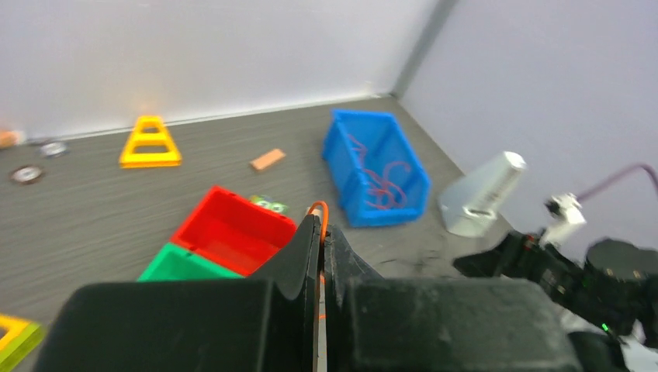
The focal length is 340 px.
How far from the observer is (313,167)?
29.16 inches

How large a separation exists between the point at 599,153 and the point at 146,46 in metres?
0.90

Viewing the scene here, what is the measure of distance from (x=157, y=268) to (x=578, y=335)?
0.61 meters

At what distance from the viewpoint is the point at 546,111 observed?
75.0cm

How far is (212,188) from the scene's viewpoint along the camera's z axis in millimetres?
534

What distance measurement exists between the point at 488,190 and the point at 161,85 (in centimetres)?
67.6

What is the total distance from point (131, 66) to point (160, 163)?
17.6 centimetres

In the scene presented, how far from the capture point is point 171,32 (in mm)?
576

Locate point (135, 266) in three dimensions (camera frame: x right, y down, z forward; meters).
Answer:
(-0.290, 0.119, 0.499)

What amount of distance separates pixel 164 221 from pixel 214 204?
9.1 cm

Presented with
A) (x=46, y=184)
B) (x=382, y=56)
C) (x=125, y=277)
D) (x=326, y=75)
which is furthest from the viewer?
(x=382, y=56)

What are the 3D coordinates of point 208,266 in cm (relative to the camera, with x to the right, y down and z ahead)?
(-16.4, 10.8, 45.3)

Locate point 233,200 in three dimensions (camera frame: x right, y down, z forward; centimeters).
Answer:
(-15.4, 2.2, 53.8)

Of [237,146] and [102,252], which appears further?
[237,146]

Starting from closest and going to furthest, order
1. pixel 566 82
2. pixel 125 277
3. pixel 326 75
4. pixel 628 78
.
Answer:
pixel 125 277
pixel 628 78
pixel 566 82
pixel 326 75

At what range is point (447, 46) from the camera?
0.90 m

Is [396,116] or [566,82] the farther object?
[396,116]

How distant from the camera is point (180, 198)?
1.941 feet

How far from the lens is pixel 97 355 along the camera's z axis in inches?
1.23

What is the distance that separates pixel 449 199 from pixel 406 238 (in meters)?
0.15

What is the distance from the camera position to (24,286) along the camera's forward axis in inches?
17.37

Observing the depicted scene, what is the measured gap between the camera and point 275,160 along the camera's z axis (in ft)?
2.31

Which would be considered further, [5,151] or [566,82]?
[566,82]
